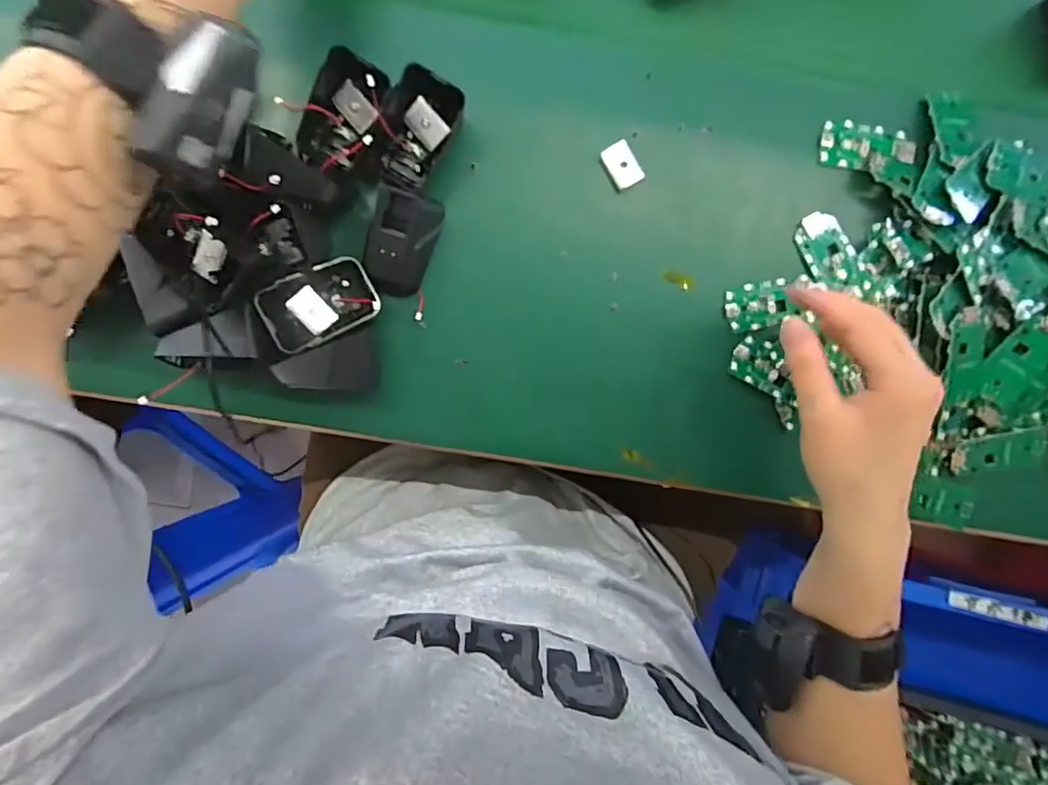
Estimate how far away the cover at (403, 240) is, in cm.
37.0
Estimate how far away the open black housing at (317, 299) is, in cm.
37.0
